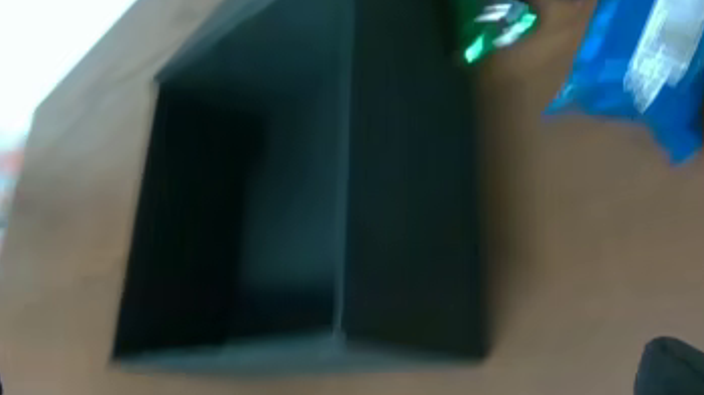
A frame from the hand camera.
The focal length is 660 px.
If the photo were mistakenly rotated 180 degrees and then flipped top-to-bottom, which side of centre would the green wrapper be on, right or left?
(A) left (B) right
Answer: A
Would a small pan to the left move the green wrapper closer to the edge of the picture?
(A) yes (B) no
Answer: A
